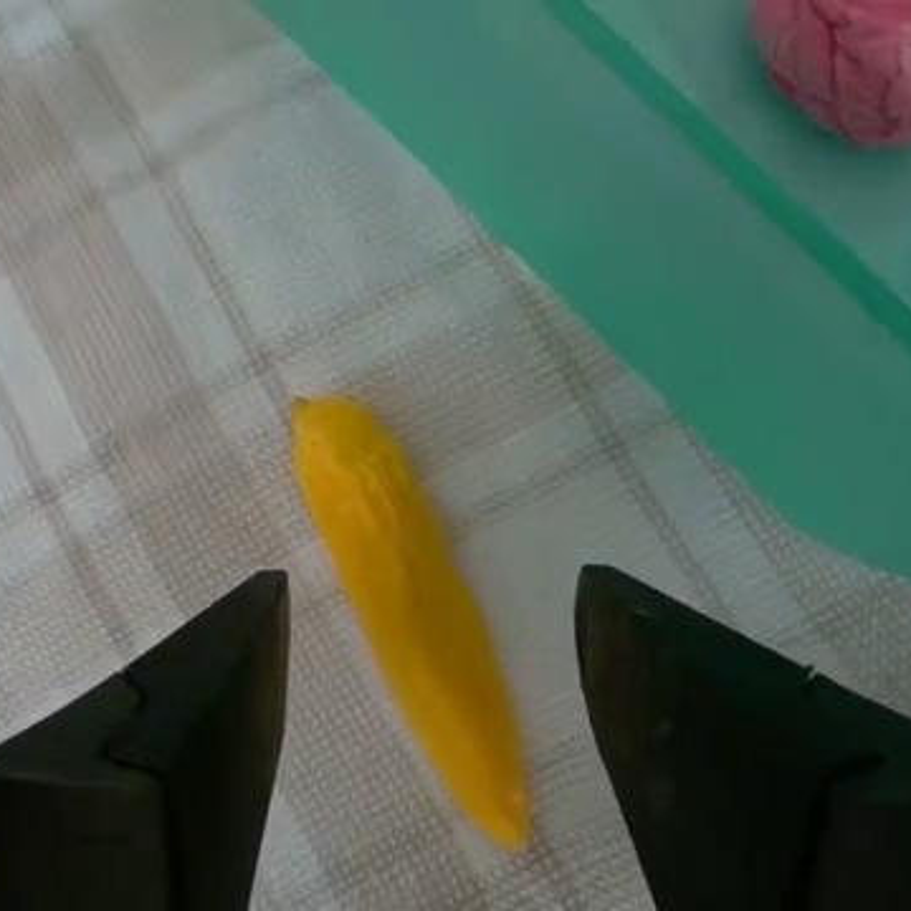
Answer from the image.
In this image, the depth of the slim yellow-orange carrot seen at (378, 527) is roughly 11.3 cm.
Along its longest axis, the slim yellow-orange carrot seen at (378, 527) measures 6.7 cm.
A gripper closing on the slim yellow-orange carrot seen at (378, 527) needs an opening of about 1.6 cm.
